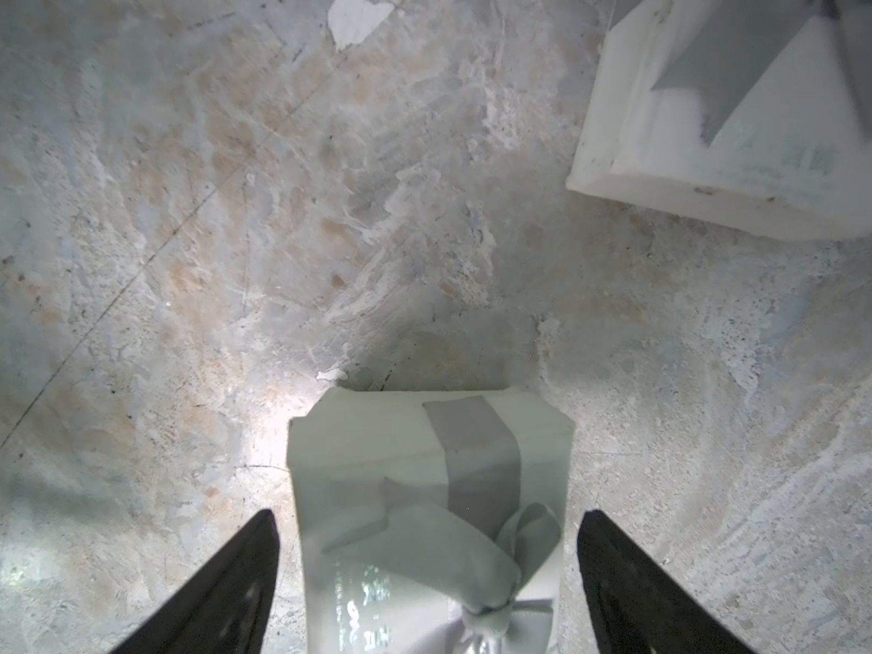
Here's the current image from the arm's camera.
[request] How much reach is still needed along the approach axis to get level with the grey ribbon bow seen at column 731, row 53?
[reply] That'd be 1.8 inches.
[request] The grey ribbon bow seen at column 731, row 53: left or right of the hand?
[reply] That's right.
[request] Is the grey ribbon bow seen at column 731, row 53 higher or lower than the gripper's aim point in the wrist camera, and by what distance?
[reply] Jog 4.1 inches up.
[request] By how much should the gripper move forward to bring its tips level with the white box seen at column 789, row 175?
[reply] Something like 1.5 inches.
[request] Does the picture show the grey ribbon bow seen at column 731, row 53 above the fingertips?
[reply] Yes.
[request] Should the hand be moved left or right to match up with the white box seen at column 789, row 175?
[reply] Should be right.
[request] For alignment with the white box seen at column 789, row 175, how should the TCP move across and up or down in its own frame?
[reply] The gripper should go 3.7 inches right and 3.0 inches up.
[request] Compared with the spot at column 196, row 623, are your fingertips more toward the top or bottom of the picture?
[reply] The fingertips are closer to the top edge than the spot at column 196, row 623.
